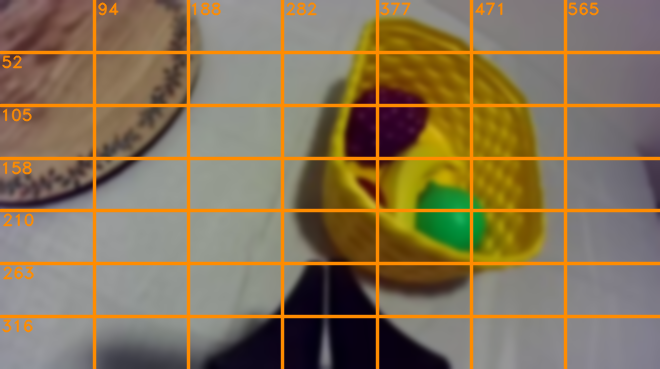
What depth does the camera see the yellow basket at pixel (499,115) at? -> 0.361 m.
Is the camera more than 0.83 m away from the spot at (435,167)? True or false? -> False.
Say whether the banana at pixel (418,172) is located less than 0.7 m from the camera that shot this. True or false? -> True.
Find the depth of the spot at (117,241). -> 0.256 m.
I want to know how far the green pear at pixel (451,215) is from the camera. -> 0.300 m.
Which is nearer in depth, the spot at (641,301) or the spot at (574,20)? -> The spot at (641,301).
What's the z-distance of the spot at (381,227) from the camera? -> 0.227 m.
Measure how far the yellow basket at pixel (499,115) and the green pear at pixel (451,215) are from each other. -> 0.134 m.
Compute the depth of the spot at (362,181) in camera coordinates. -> 0.317 m.
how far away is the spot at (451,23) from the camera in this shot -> 0.548 m.
